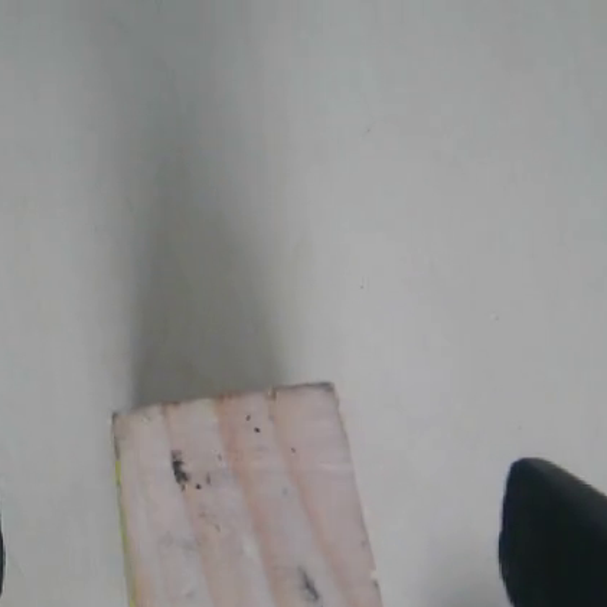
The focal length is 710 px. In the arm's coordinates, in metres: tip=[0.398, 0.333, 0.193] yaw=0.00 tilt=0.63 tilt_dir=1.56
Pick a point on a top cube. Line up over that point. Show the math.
Top cube: pixel (247, 518)
Going straight down, the gripper lands at: (246, 519)
Error right in the picture ≈ 0.001 m
Error up in the picture ≈ 0.000 m
Picture right, in the arm's axes = (cos(yaw), sin(yaw)) = (cos(0.00), sin(0.00)) = (1.000, 0.000)
Picture up, in the arm's axes = (-sin(yaw), cos(yaw)) = (0.000, 1.000)
Move = error right × picture right + error up × picture up = 0.001 × (1.000, 0.000) + 0.000 × (0.000, 1.000) = (0.001, 0.000) m
Target = tip + move = (0.398, 0.333) + (0.001, 0.000) = (0.399, 0.333) m
Length of the move = √(0.001² + 0.000²) = 0.001 m
Lined up before moving (within 0.02 m)? 0.001 < 0.02, so yes
